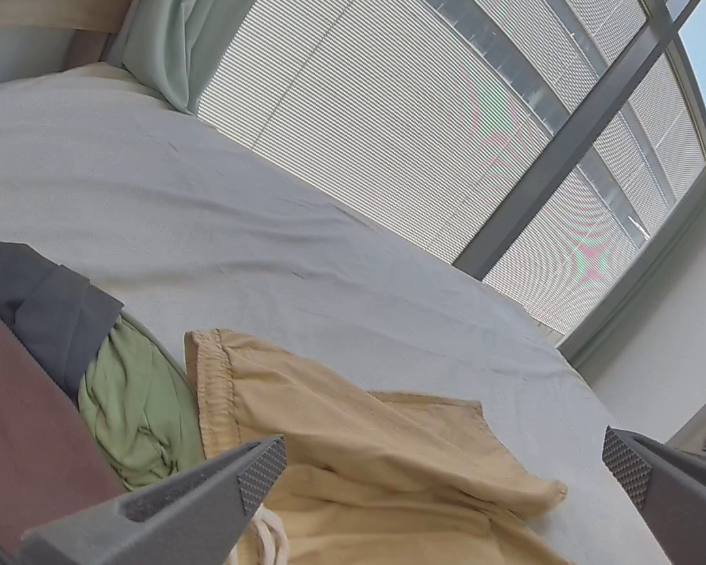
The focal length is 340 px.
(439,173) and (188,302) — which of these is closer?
(188,302)

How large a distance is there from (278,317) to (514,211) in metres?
1.248

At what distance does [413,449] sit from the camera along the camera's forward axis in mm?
344

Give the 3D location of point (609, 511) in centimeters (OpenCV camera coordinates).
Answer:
(45.5, 45.2, 44.2)

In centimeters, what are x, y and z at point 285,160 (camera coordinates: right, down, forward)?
(-24.7, -41.9, 115.5)

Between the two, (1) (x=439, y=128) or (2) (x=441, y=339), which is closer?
(2) (x=441, y=339)

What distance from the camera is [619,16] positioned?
0.940 metres

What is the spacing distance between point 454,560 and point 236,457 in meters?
0.313

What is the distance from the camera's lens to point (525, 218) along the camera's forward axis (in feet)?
4.312

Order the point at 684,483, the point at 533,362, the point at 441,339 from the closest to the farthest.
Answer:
the point at 684,483, the point at 441,339, the point at 533,362

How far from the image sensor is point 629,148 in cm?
124.0

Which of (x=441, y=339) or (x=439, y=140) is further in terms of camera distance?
(x=439, y=140)

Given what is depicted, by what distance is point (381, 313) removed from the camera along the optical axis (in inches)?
25.64

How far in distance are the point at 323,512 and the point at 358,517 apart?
0.110ft

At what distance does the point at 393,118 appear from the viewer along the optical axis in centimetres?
113.3

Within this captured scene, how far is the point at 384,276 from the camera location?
0.818m

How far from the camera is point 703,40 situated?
0.886m

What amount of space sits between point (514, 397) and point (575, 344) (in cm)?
146.4

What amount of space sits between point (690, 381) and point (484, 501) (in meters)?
1.877

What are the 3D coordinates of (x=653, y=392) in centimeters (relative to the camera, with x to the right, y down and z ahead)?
(163.7, 65.8, 135.6)

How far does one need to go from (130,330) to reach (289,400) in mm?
151

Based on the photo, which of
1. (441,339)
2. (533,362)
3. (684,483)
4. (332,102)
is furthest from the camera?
(332,102)

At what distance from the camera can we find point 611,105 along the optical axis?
1053 mm
